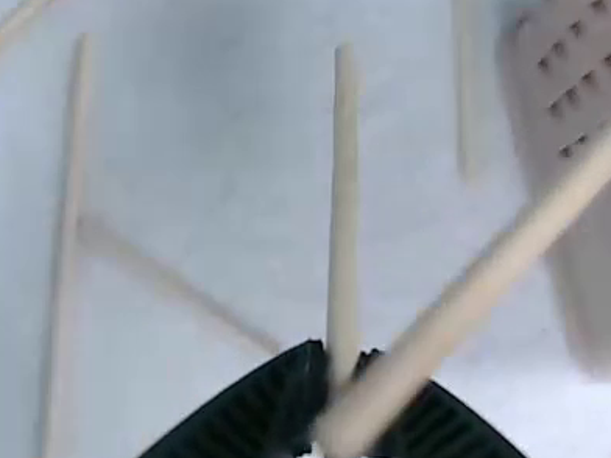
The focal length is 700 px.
> Pixel (106,455) is how far from the camera in meters? No need to be exact.
0.26 m
> Compute the depth of pixel (440,250) in camera coordinates. Measure in meters. No need to be exact.
0.27 m
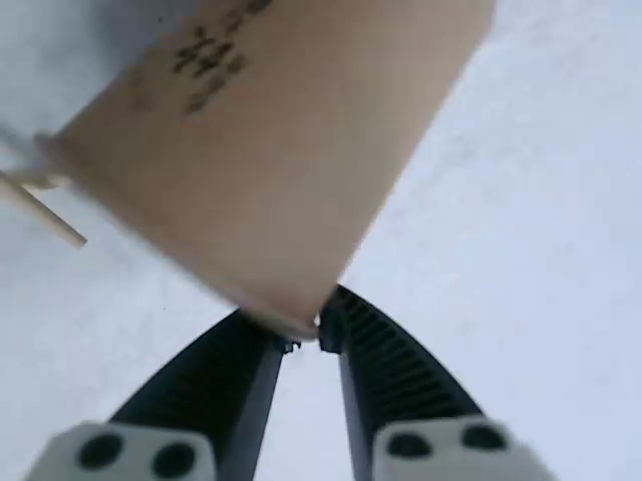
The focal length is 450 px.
> Pixel (86,466) is how far from the camera in meters? No need to be exact.
0.07 m
> Compute the depth of pixel (83,390) in camera coordinates. Measure in meters. No need to be exact.
0.18 m
